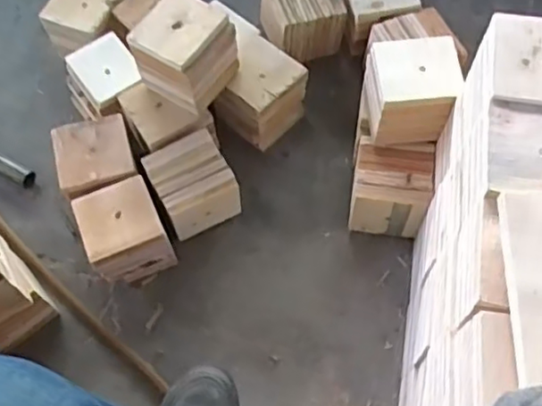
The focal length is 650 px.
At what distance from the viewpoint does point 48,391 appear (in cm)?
29.9

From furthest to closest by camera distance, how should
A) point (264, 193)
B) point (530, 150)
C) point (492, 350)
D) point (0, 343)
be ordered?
point (264, 193)
point (0, 343)
point (530, 150)
point (492, 350)

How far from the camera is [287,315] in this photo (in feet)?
2.659

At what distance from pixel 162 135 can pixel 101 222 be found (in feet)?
0.477

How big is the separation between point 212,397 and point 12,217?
0.407 metres

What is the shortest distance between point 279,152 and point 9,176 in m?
0.383

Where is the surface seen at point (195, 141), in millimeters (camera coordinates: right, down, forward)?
(-97, -78, 827)

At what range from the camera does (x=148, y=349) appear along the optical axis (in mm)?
784

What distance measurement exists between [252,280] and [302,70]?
0.286 meters

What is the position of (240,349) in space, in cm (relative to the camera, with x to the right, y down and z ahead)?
(-3.7, 18.0, 79.2)

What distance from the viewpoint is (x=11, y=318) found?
71.9 cm

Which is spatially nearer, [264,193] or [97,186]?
[97,186]

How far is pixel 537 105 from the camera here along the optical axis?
566 mm

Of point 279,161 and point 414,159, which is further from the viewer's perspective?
point 279,161

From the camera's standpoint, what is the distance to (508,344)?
46.6 centimetres

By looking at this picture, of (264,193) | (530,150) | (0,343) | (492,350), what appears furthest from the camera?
(264,193)

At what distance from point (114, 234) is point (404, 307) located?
364mm

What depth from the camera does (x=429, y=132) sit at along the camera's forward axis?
768mm

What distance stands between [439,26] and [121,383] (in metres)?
0.626

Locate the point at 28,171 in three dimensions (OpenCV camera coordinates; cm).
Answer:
(-34.3, -4.4, 91.1)

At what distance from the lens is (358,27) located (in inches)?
36.42

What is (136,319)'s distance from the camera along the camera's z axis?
0.806m

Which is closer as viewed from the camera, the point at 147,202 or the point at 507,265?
the point at 507,265
